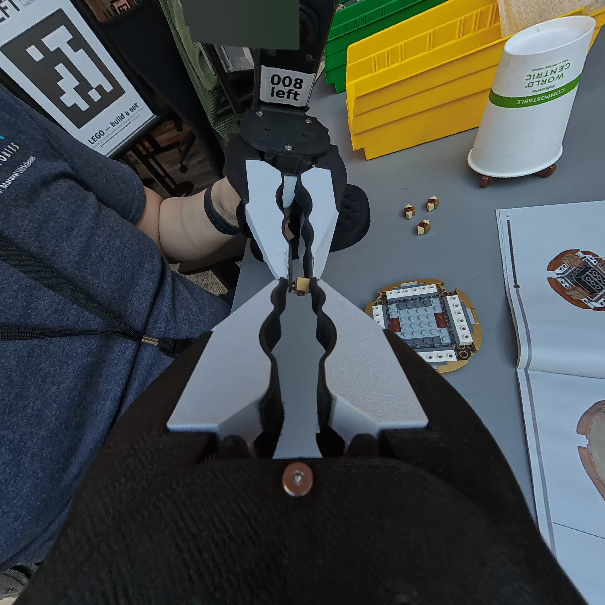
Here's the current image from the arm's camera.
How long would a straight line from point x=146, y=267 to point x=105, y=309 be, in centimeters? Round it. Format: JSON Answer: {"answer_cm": 8}
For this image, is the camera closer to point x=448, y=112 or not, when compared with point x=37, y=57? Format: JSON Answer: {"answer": true}
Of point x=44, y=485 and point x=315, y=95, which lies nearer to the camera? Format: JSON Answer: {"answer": "point x=44, y=485"}
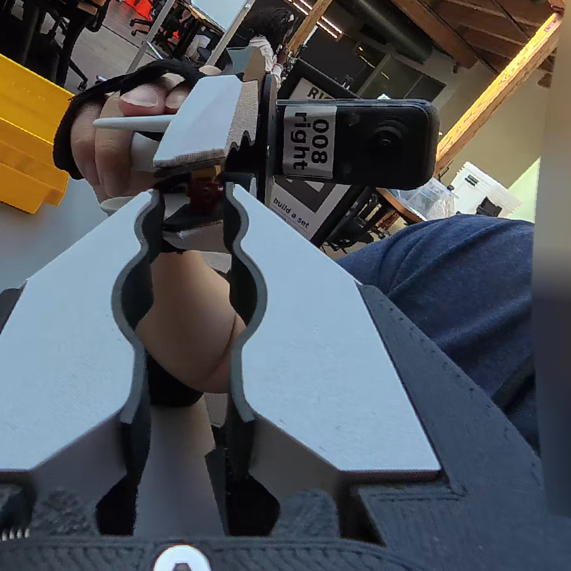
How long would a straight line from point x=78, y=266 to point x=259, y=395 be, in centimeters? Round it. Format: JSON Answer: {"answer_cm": 5}
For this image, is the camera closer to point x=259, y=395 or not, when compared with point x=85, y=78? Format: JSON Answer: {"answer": true}
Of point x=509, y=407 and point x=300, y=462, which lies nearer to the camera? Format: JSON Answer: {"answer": "point x=300, y=462"}
